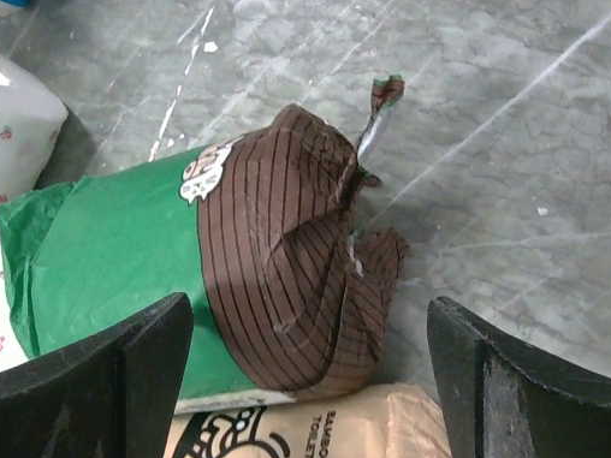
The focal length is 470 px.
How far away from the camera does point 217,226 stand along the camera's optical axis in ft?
0.513

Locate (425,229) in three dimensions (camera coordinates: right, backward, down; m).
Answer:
(0.060, -0.235, 0.000)

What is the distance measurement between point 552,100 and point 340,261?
5.34 inches

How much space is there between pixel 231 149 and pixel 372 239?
7.5 cm

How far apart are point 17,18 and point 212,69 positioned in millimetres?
161

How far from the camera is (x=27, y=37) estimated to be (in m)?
0.331

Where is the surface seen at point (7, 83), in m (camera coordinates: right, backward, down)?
(-0.177, -0.290, -0.086)

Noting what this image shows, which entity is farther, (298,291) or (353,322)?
(353,322)

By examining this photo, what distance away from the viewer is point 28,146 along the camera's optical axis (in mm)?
272

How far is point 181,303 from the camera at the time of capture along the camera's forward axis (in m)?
0.133

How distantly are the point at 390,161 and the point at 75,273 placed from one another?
0.152 m

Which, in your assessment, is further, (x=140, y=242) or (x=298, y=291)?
(x=140, y=242)

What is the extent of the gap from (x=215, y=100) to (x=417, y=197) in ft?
0.425

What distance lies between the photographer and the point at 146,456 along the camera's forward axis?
0.107m

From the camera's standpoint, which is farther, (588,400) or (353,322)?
(353,322)

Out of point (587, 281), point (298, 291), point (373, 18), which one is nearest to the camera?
point (298, 291)

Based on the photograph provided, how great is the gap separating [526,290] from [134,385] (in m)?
0.184

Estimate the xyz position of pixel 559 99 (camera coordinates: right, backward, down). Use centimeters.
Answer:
(11.7, -21.3, -6.0)

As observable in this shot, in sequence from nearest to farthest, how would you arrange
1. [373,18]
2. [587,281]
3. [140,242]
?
[140,242]
[587,281]
[373,18]

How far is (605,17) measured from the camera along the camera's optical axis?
20.6 cm

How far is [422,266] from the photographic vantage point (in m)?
0.236

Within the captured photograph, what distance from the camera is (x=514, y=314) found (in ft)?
0.723

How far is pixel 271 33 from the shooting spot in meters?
0.265
